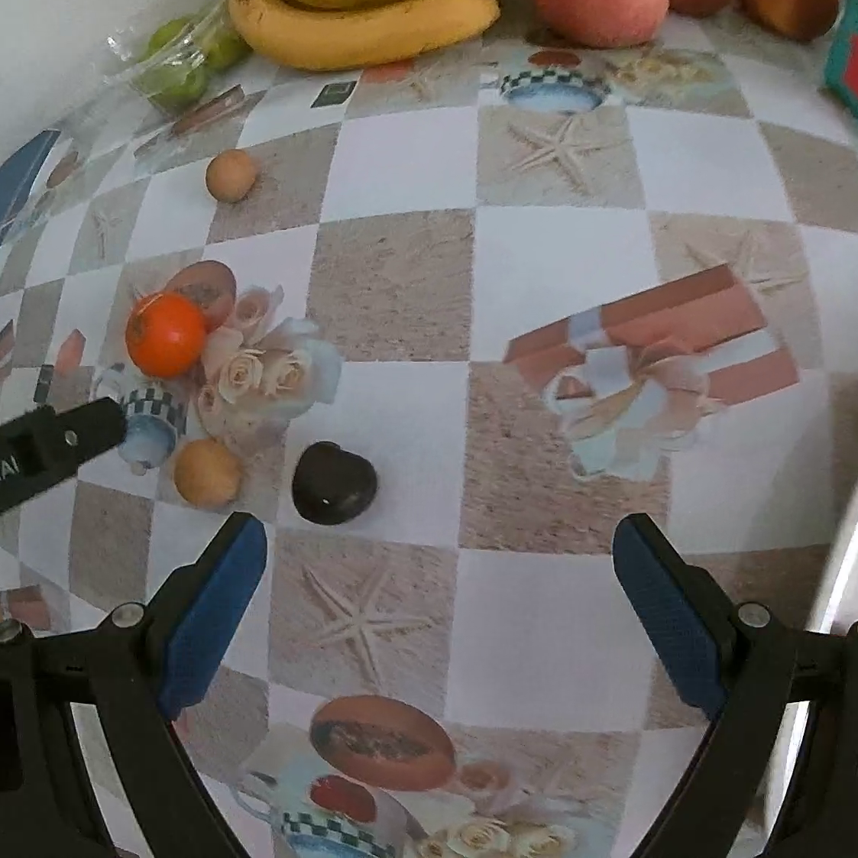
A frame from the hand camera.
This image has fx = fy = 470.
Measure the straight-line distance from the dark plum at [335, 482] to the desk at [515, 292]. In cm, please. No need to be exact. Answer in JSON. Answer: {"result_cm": 9}
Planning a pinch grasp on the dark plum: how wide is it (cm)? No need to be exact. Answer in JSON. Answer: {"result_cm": 3}
